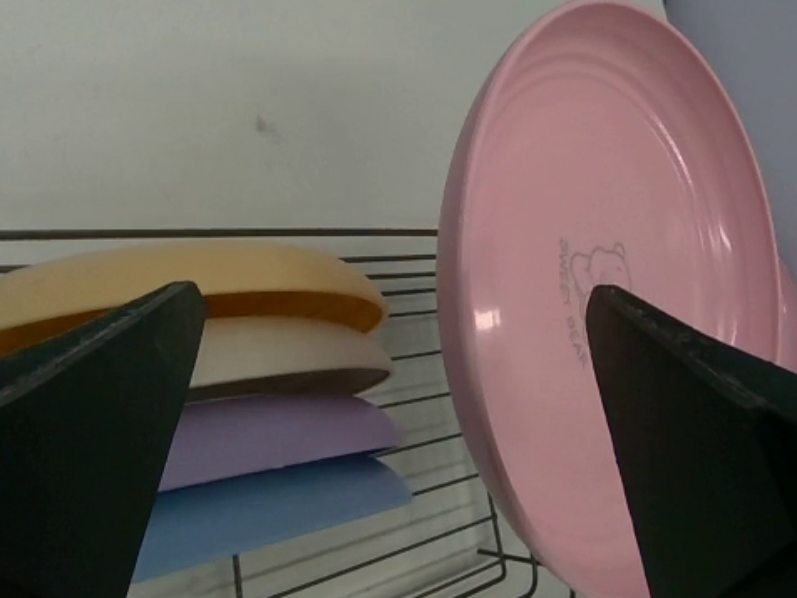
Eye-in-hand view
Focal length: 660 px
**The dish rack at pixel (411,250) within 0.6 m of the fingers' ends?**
Yep

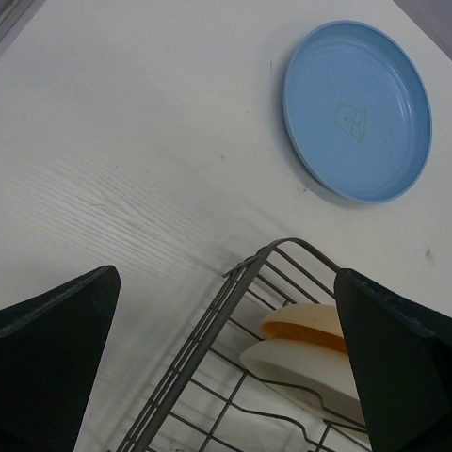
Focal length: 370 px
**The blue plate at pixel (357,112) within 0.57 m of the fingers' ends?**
Yep

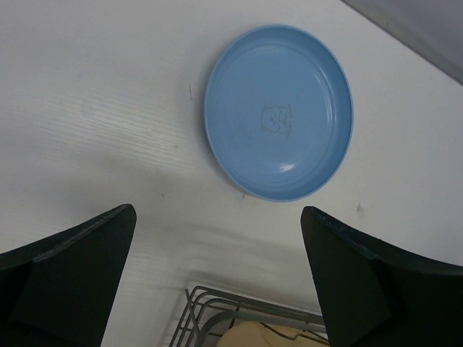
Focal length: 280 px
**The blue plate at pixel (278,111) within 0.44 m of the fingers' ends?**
Yep

